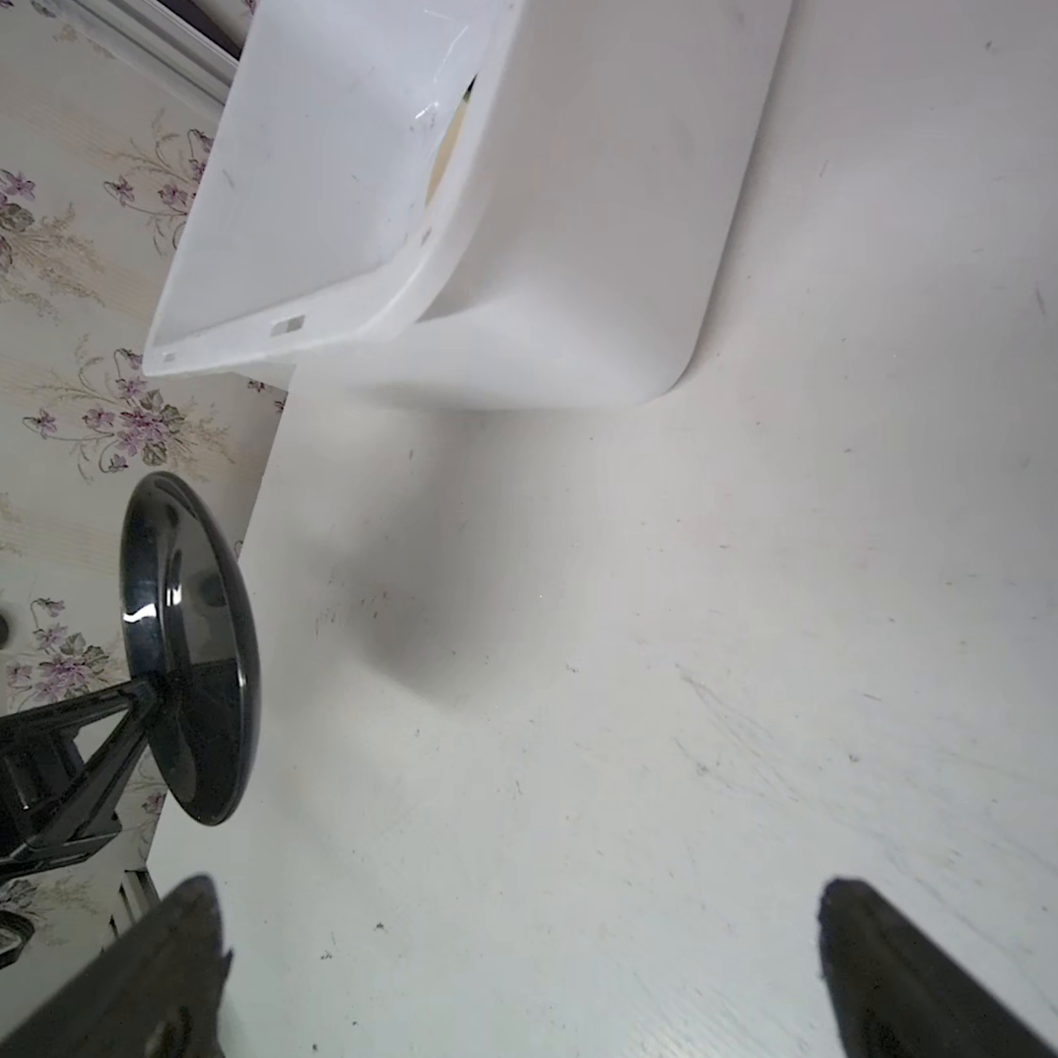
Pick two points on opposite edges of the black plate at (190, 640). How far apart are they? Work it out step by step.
Real size ≈ 14.8 cm
Edge pixels: (159, 471), (223, 820)
Size in pixels = sqrt((223 - 159)^2 + (820 - 471)^2) = 355 px
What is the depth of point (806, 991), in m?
0.199
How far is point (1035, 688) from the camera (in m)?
0.178
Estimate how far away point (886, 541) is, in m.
0.215
